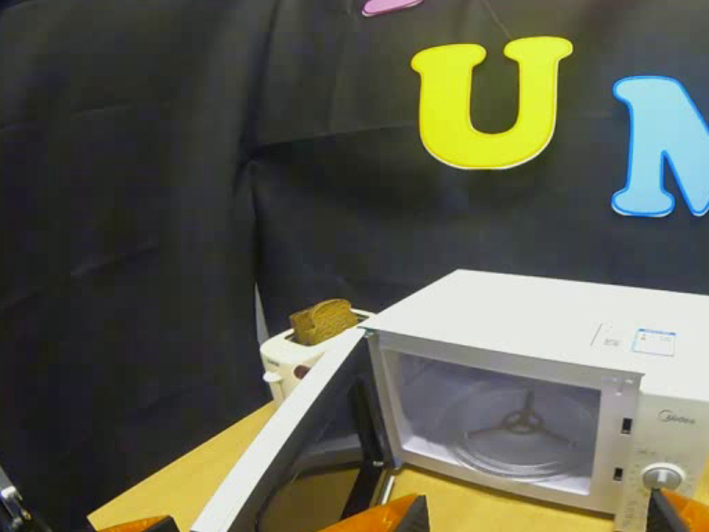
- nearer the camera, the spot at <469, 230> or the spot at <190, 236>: the spot at <469, 230>
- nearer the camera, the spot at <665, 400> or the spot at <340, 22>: the spot at <665, 400>
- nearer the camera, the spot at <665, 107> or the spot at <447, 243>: the spot at <665, 107>
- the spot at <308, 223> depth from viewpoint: 107.2 cm
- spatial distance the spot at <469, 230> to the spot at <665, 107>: 47.0 cm
